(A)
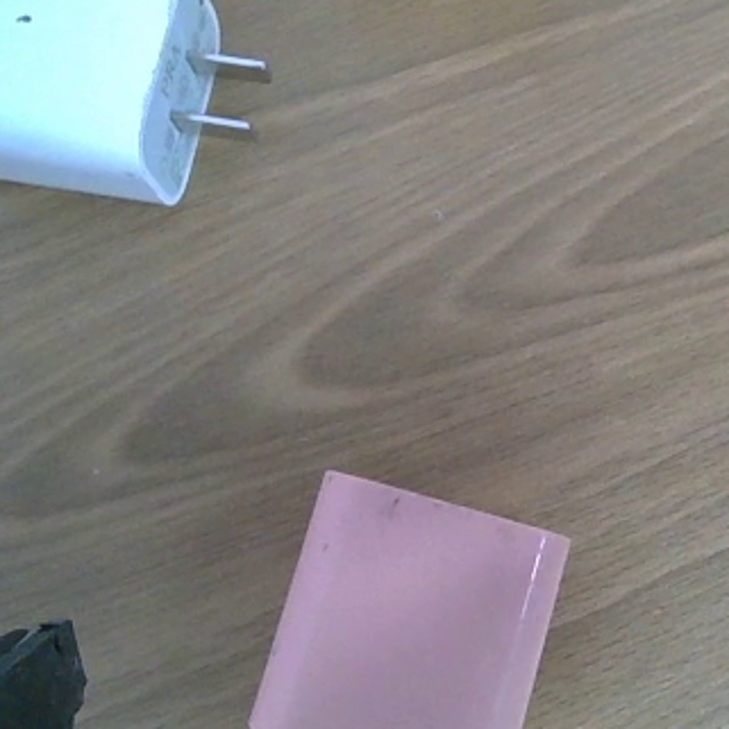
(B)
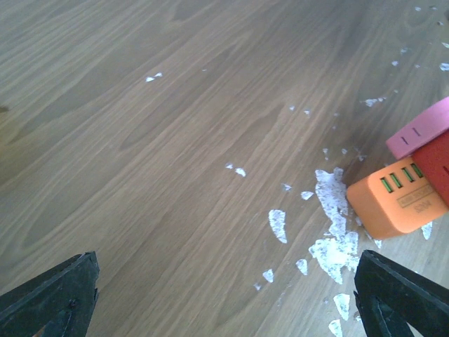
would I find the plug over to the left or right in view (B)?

Right.

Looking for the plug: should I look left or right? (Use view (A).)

Left.

